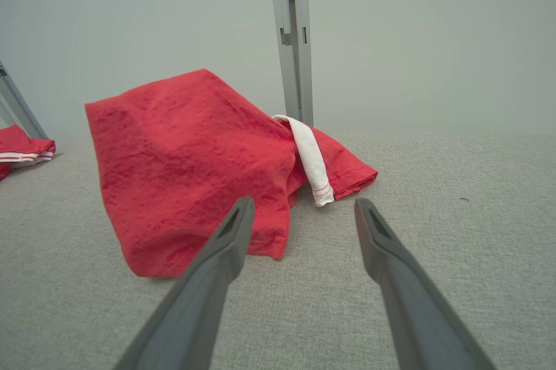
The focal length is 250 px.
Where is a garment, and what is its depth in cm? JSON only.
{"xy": [186, 164], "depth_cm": 17.7}
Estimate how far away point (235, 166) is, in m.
0.188
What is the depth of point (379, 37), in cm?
58.1
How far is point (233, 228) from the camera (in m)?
0.087
